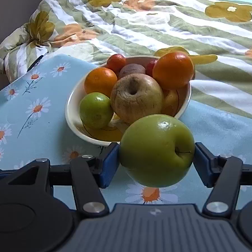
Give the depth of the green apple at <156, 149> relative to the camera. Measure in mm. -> approximately 115 millimetres
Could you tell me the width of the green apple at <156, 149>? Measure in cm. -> approximately 4.6 centimetres
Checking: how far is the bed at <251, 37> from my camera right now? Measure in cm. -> approximately 80.1 centimetres
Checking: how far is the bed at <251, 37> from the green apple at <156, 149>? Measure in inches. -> approximately 33.4 inches
